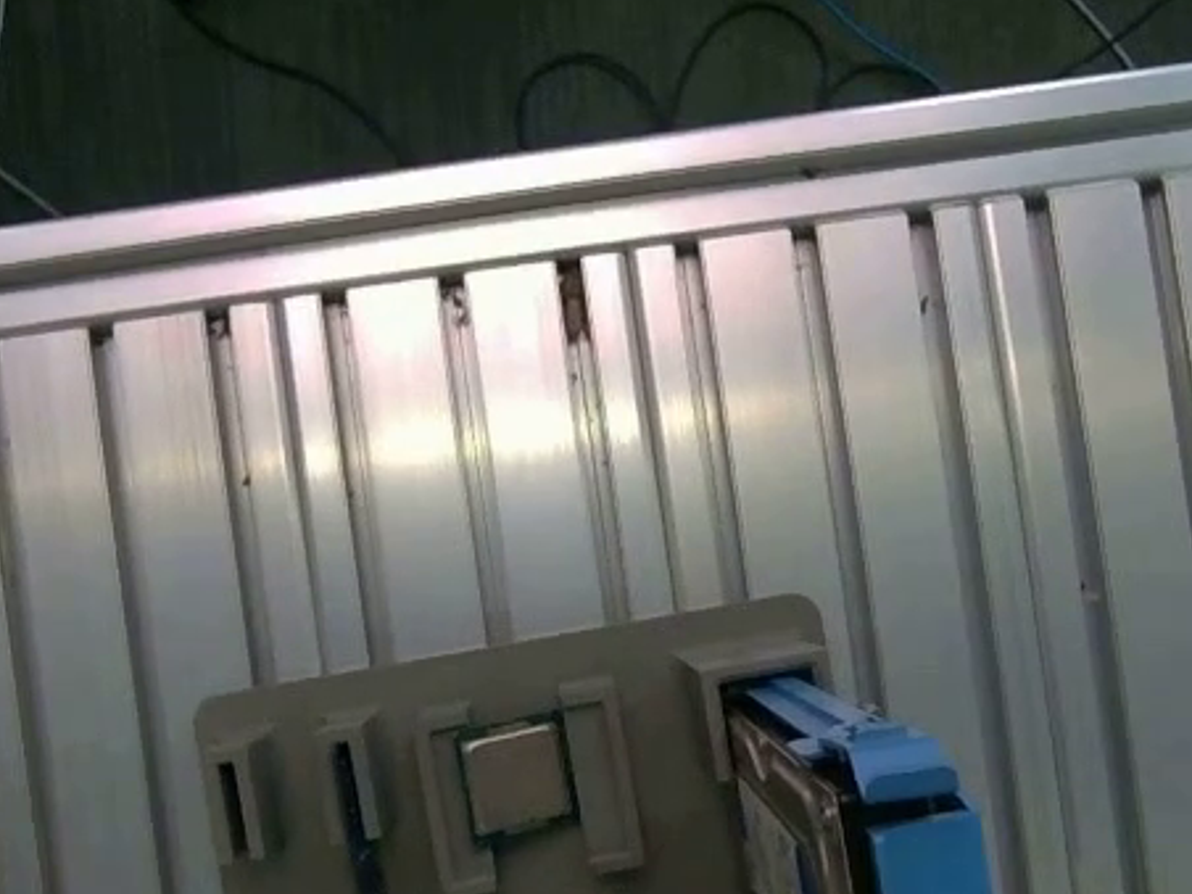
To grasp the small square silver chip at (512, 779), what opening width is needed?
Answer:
The small square silver chip at (512, 779) is approximately 3.2 cm in width.
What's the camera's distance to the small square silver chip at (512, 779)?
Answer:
The depth of the small square silver chip at (512, 779) is 33.0 cm.
